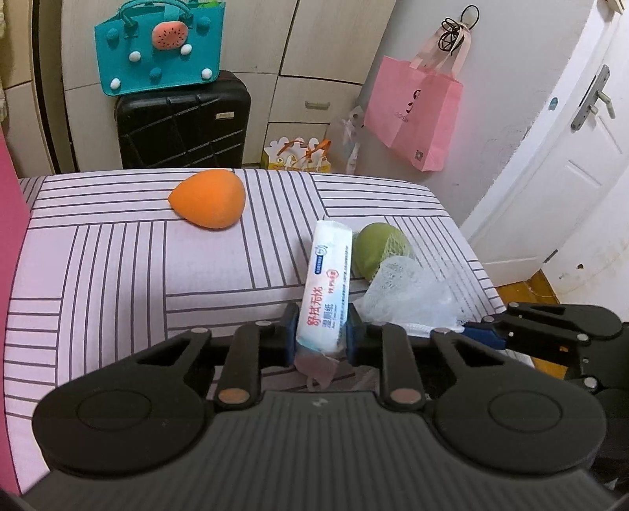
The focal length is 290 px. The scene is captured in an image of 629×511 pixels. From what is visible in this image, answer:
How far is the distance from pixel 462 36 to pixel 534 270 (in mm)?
1266

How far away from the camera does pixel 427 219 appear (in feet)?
0.921

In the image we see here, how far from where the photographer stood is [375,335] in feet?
0.340

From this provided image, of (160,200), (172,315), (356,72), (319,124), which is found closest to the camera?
(172,315)

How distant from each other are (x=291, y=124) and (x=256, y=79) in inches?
9.62

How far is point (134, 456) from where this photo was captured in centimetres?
3.5

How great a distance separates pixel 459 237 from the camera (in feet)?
0.915

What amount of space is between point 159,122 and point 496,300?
72.5 centimetres

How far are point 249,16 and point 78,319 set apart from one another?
2.841 feet

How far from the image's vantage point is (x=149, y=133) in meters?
0.587

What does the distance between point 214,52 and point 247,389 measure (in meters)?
0.712

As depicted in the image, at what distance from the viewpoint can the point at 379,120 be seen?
0.833 meters

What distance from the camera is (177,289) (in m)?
0.158

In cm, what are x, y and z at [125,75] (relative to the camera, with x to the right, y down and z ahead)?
(-43.8, -38.1, 47.9)

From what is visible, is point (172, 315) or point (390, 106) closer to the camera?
point (172, 315)

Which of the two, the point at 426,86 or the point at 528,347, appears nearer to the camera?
the point at 528,347

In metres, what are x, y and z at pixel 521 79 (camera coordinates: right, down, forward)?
(0.461, -0.370, 0.468)

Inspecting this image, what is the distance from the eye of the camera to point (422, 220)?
276 mm

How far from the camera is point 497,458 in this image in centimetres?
3.5

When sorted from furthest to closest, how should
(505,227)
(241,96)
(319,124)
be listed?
(319,124) → (505,227) → (241,96)

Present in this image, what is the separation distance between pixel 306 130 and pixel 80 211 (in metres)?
1.002

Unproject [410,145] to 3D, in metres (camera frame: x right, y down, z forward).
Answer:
(0.252, -0.263, 0.739)
